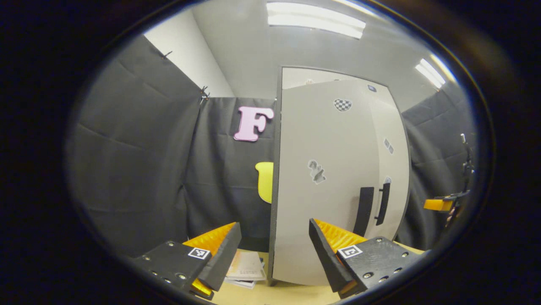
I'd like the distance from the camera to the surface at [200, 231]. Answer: approx. 70.4 centimeters
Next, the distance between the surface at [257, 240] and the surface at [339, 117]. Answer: approx. 93.2 centimeters
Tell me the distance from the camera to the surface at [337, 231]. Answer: approx. 9.5 centimeters
